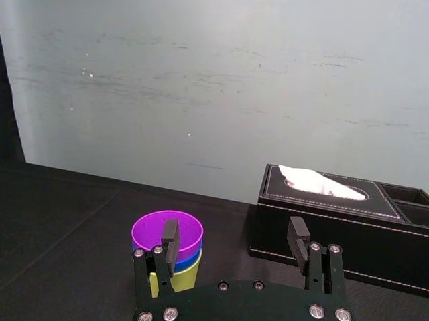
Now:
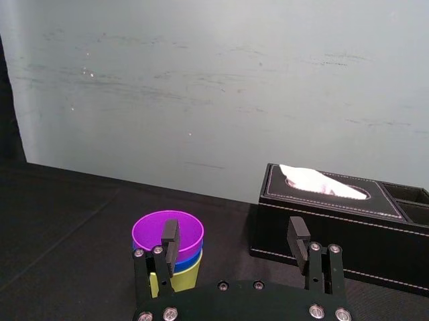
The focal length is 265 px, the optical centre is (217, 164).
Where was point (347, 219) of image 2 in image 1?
[346, 220]
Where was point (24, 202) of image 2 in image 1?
[23, 202]
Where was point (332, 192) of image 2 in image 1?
[330, 192]
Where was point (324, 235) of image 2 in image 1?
[323, 235]
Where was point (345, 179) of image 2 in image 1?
[344, 180]
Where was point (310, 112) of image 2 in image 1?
[309, 112]
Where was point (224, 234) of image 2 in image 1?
[224, 234]
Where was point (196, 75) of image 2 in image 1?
[195, 75]
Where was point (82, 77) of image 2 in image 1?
[82, 78]
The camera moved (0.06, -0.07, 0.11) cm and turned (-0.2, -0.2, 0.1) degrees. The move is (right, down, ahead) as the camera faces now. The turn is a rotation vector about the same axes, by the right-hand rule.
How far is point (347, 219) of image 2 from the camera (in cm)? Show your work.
Same point in image 1: (346, 220)
Lens distortion: small
Without the rotation = (346, 220) rotated by (0.2, 0.2, -0.1) degrees = (347, 219)
Shift in x = 347 - 347 = 0 px, too small to triangulate
Depth by eye ~ 31.2 cm
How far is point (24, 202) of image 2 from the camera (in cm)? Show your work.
Same point in image 1: (23, 202)
Lens distortion: small
Without the rotation = (23, 202) rotated by (0.2, 0.2, -0.1) degrees = (25, 201)
Shift in x = 25 - 24 = 1 px, too small to triangulate
Depth by eye ~ 44.6 cm
